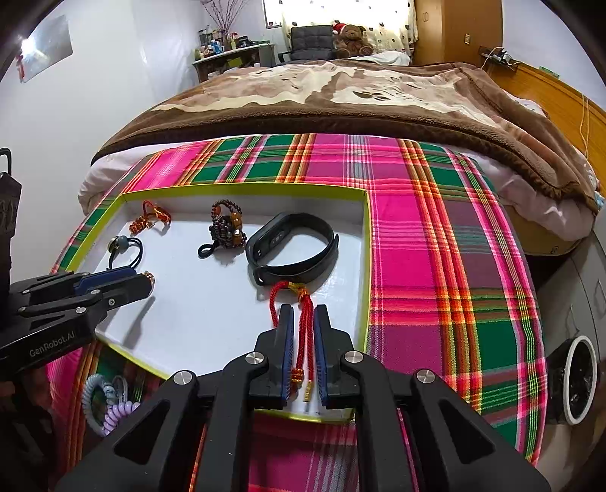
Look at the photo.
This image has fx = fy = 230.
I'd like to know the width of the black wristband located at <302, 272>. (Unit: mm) The real width of the black wristband located at <302, 272> is roughly 62 millimetres.
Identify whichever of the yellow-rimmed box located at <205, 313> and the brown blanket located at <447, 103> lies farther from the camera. Of the two, the yellow-rimmed box located at <205, 313> and the brown blanket located at <447, 103>, the farther is the brown blanket.
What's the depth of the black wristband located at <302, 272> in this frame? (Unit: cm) Measured from the camera, the black wristband located at <302, 272> is 14.1 centimetres away.
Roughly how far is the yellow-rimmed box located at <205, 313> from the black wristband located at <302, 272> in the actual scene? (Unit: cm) The actual distance between the yellow-rimmed box located at <205, 313> and the black wristband located at <302, 272> is close to 7.3 centimetres.
